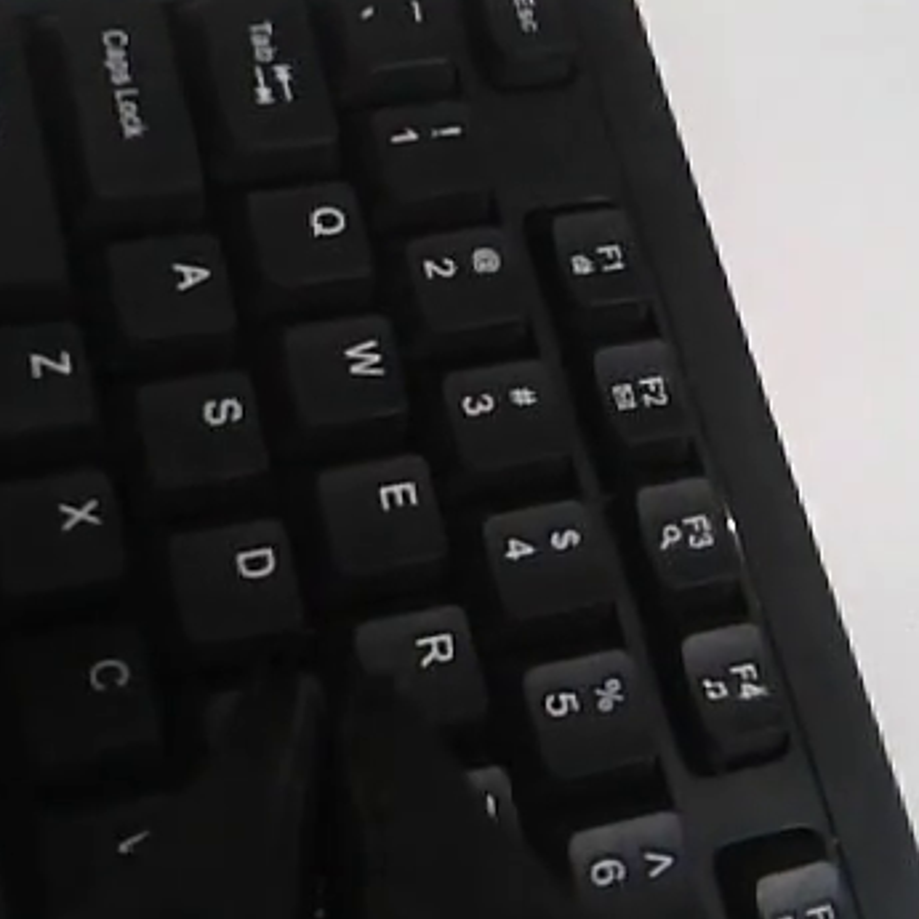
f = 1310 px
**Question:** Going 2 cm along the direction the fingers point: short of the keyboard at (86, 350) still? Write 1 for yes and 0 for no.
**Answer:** 1

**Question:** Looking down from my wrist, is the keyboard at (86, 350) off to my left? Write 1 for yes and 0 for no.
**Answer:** 1

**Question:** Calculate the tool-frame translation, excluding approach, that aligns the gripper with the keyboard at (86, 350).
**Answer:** 2.8 cm left, then 3.1 cm up

